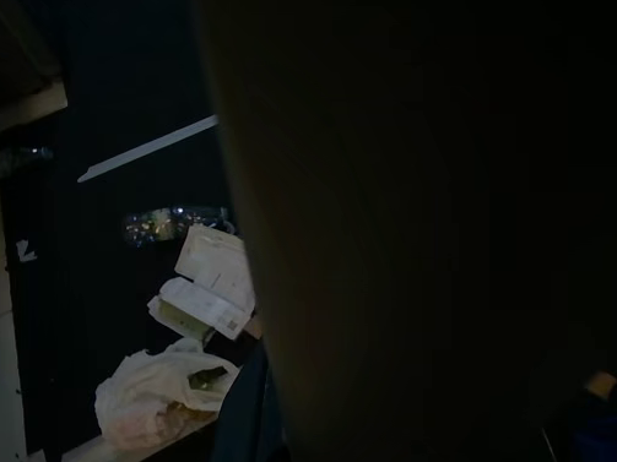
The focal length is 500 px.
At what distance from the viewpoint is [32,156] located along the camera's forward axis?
0.924m

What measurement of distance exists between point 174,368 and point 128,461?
13.8 cm

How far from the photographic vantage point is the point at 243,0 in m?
0.038

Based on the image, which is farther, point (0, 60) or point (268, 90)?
point (0, 60)

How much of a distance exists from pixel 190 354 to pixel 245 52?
624 mm

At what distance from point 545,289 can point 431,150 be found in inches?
0.70

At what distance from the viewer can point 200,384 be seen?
0.612 m

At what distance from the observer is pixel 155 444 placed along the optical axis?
0.596 m

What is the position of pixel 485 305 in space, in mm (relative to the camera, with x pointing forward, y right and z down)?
(45, 16, 7)

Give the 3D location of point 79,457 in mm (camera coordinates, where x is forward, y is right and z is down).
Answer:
(636, -295, 292)

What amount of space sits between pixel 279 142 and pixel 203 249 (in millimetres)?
706

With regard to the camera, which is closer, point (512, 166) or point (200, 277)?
point (512, 166)

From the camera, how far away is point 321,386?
0.055m

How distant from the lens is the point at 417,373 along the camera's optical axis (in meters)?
0.049

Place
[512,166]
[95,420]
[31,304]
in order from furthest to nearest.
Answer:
[31,304] > [95,420] > [512,166]

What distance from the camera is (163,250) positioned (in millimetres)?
777

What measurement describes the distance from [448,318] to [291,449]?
0.033 metres

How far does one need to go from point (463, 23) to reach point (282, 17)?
0.52 inches

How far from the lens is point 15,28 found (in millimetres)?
959

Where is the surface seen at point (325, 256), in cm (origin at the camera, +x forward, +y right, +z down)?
(4.6, 0.2, 0.2)

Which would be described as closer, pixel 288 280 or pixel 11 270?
pixel 288 280

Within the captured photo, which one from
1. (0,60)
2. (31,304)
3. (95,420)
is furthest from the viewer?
(0,60)

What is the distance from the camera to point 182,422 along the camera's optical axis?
0.605m
